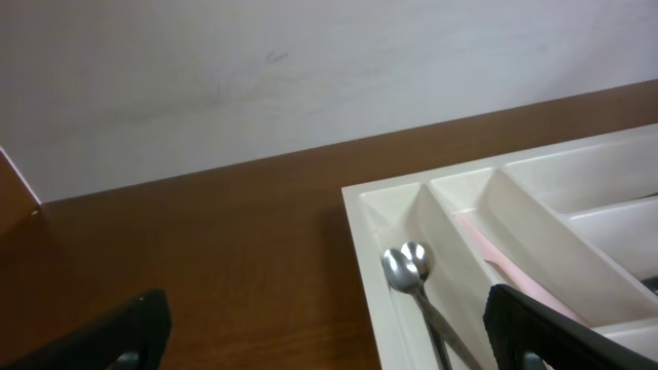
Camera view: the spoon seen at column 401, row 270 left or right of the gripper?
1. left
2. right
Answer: 2
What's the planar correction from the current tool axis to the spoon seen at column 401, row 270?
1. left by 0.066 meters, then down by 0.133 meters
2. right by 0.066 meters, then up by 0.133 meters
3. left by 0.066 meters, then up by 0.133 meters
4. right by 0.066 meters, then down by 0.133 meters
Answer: 4
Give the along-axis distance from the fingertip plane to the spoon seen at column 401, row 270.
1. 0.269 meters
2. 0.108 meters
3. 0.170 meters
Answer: 3
